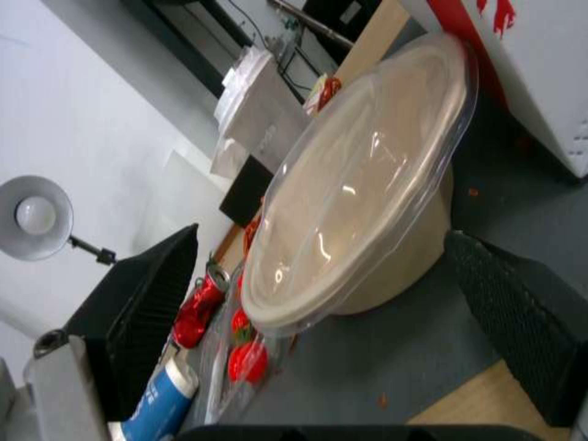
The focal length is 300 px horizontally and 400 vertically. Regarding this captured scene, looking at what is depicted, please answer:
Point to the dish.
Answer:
(367,190)

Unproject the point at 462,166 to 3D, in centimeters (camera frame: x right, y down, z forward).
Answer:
(11.8, -2.6, 20.5)

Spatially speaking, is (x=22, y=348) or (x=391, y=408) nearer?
(x=391, y=408)

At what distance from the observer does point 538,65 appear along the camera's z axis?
4.40 inches

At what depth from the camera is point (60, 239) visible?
598mm

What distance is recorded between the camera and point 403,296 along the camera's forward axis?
0.672 ft

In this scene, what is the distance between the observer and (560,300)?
0.076 m

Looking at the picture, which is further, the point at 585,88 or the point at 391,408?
the point at 391,408

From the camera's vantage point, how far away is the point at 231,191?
70.6 cm

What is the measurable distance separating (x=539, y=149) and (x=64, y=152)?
101.8 cm

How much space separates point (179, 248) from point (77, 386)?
0.046 meters

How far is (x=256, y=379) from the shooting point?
0.963 ft

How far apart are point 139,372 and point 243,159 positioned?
658 mm

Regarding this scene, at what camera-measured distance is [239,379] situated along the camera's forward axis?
296 mm

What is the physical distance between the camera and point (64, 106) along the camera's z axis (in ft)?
2.498

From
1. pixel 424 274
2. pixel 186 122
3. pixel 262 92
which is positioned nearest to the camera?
pixel 424 274

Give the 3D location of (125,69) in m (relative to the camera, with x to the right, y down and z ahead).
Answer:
(-0.434, -0.286, 0.757)

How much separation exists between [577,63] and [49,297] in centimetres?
137.7
